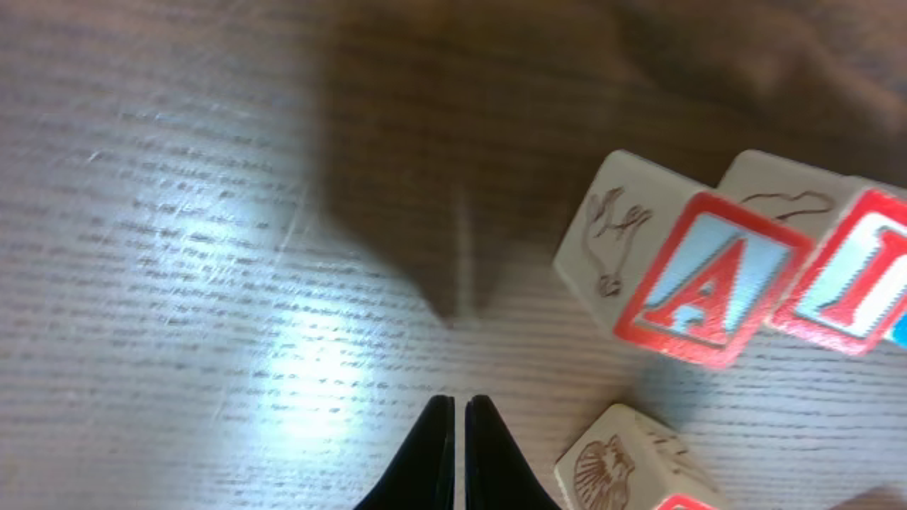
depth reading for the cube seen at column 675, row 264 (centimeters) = 7.7
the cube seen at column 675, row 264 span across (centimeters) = 2.9
